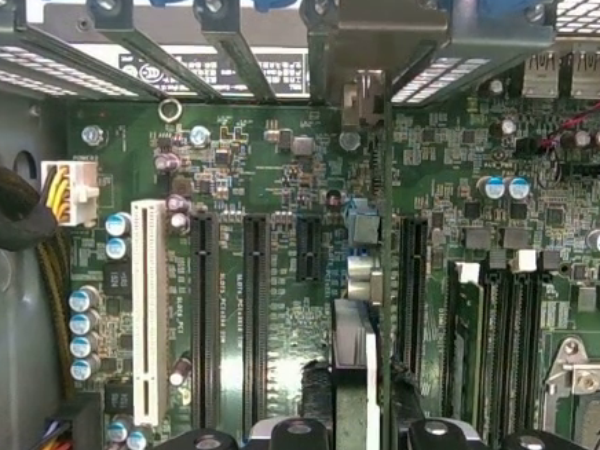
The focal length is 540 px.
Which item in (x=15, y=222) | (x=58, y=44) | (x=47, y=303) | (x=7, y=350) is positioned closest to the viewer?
(x=58, y=44)

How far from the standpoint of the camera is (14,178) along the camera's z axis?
177mm

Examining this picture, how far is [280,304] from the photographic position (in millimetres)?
218

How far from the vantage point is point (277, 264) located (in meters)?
0.216

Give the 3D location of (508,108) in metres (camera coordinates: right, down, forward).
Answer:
(0.081, -0.045, 0.205)

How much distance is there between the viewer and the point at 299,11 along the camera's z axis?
102mm

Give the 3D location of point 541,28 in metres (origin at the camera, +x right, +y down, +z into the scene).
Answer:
(0.046, -0.038, 0.100)

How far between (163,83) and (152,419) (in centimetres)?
12.5

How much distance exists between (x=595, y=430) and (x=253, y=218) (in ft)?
0.541

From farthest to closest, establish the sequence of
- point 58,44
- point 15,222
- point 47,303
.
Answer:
point 47,303 > point 15,222 > point 58,44

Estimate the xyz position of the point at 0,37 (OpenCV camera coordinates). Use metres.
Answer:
(-0.059, -0.037, 0.108)

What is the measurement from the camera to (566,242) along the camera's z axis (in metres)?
0.212

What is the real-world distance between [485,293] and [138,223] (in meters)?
0.136

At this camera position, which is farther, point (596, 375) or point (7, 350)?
point (596, 375)

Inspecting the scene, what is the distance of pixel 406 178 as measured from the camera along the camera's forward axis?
0.694ft

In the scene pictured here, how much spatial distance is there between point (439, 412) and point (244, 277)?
9.7 cm

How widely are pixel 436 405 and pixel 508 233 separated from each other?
7.6 cm

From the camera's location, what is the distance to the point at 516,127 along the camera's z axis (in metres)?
0.206

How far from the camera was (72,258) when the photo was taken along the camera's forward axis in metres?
0.217

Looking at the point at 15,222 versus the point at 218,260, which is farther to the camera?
the point at 218,260

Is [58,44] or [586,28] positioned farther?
[586,28]

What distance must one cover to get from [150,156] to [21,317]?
2.93 inches

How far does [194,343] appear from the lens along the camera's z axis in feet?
0.716
